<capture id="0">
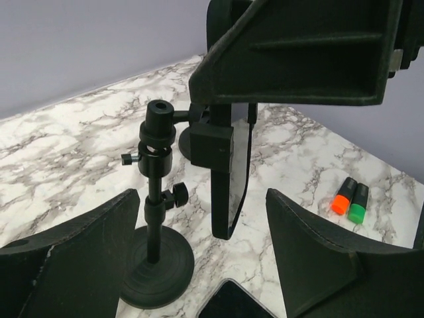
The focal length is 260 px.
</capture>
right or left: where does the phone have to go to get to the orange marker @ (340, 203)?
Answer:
right
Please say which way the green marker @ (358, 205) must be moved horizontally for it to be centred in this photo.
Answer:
left
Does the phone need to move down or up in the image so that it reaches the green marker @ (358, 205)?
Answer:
up
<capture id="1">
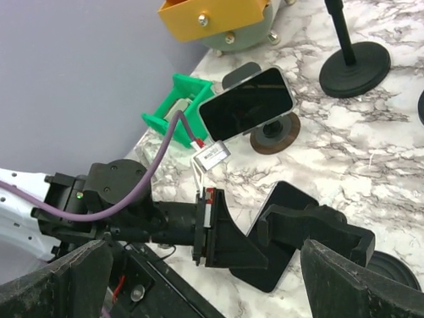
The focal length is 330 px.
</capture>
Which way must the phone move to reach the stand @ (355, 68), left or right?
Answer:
right
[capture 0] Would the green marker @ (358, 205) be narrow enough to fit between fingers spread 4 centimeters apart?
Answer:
Yes.
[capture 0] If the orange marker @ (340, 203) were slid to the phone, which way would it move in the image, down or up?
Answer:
down
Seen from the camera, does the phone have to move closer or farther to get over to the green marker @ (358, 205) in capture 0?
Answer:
farther
